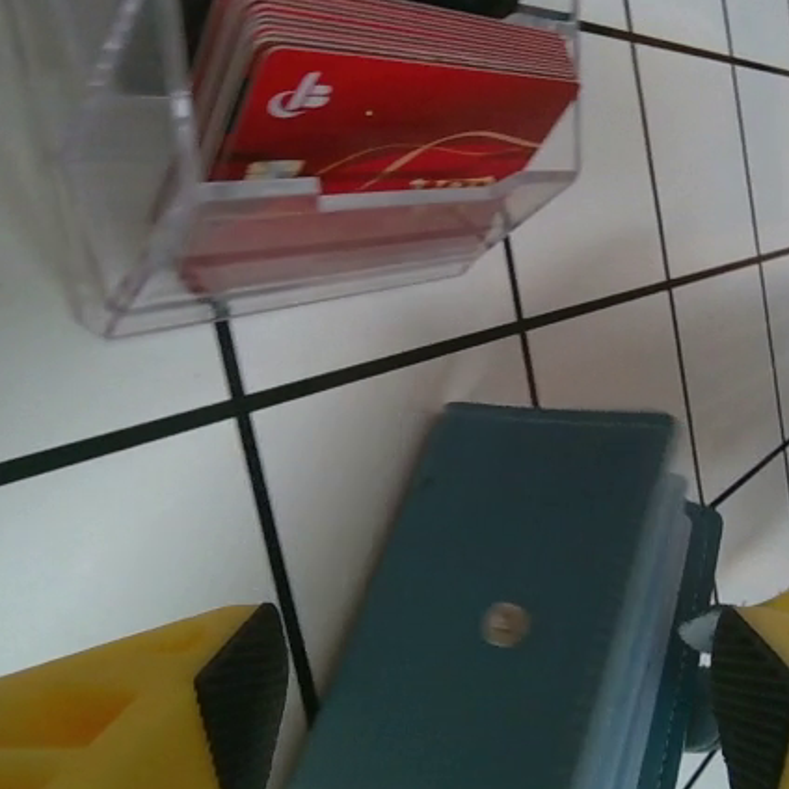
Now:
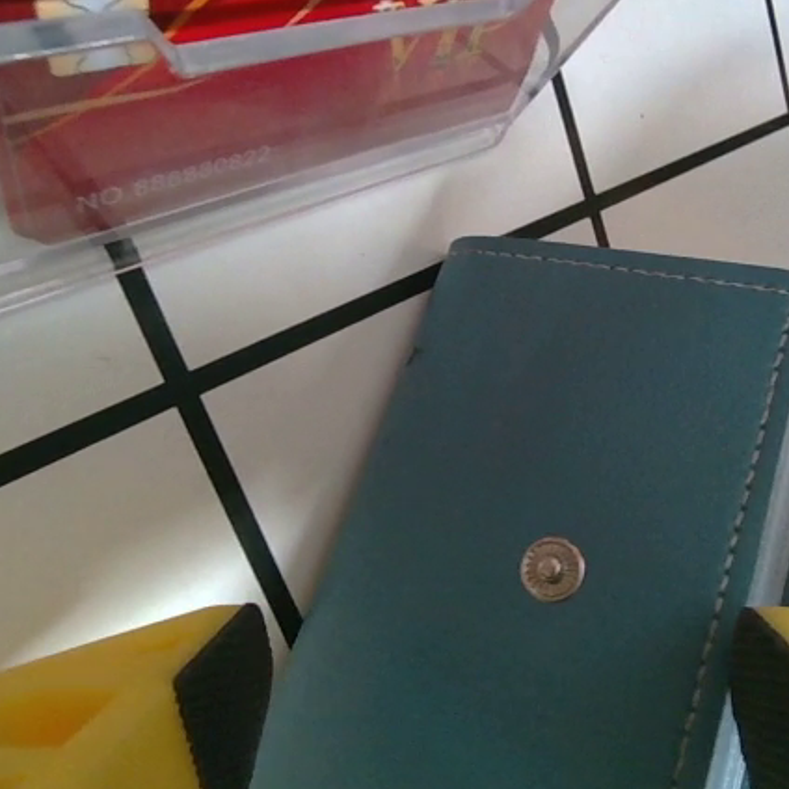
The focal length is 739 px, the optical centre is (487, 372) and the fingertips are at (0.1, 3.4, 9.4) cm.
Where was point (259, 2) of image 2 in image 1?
[350, 173]
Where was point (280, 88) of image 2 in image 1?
[348, 221]
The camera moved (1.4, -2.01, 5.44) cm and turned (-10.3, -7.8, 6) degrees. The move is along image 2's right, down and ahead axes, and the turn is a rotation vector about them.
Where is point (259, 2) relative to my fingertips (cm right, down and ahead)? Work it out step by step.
Same point in image 1: (350, 173)
Lens distortion: small
Without the rotation = (350, 173) rotated by (10.3, 7.8, -6) degrees = (419, 38)
Parallax in x = 419 − 259 = 160 px
Pixels from centre = 419 − 487 = -68 px
Depth = (focal length × move right − pixels from centre × move ahead) / parallax = (739 × 1.4 − (-68) × 5.44) / 160 = (1034.6 − (-369.92)) / 160 = 1404.52 / 160 = 8.8 cm
Right of the camera = (x − centre x) × depth / focal length = (259 − 487) × 8.8 / 739 = -2.7 cm
Down from the camera = (y − centre y) × depth / focal length = (2 − 372) × 8.8 / 739 = -4.4 cm
From the fingertips = (right, down, depth) − fingertips = (-2.7, -4.4, 8.8) − (0.1, 3.4, 9.4) = (-2.8, -7.8, -0.6) cm
Would the fingertips close on that exact spot? no
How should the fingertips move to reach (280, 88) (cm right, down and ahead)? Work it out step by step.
Same point in image 1: (348, 221)
Lens distortion: small
Without the rotation = (348, 221) rotated by (10.3, 7.8, -6) degrees = (423, 91)
Parallax in x = 423 − 280 = 143 px
Pixels from centre = 423 − 487 = -64 px
Depth = (focal length × move right − pixels from centre × move ahead) / parallax = (739 × 1.4 − (-64) × 5.44) / 143 = (1034.6 − (-348.16)) / 143 = 1382.76 / 143 = 9.7 cm
Right of the camera = (x − centre x) × depth / focal length = (280 − 487) × 9.7 / 739 = -2.7 cm
Down from the camera = (y − centre y) × depth / focal length = (88 − 372) × 9.7 / 739 = -3.7 cm
From the fingertips = (right, down, depth) − fingertips = (-2.7, -3.7, 9.7) − (0.1, 3.4, 9.4) = (-2.8, -7.1, 0.3) cm
Would the fingertips close on that exact spot? no
